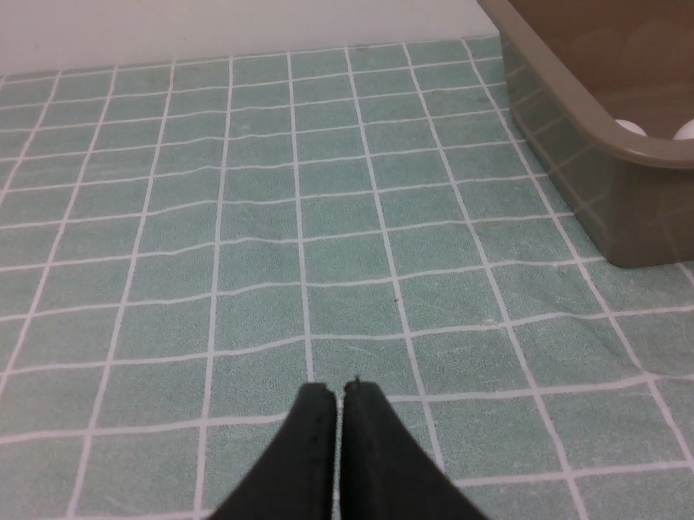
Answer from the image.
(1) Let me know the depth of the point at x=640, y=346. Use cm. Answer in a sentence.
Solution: From the lens, the point at x=640, y=346 is about 29.6 centimetres away.
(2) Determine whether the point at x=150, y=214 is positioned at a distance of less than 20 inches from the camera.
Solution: yes
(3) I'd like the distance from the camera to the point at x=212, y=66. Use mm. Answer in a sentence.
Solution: The point at x=212, y=66 lies at roughly 530 millimetres from the camera.
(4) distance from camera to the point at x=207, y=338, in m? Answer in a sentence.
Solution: Seen from the camera, the point at x=207, y=338 lies at a depth of 0.309 metres.
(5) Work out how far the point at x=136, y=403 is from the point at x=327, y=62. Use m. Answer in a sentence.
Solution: Taking depth into account, the point at x=136, y=403 and the point at x=327, y=62 are 0.340 metres apart.
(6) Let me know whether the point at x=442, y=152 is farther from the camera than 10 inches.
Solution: yes
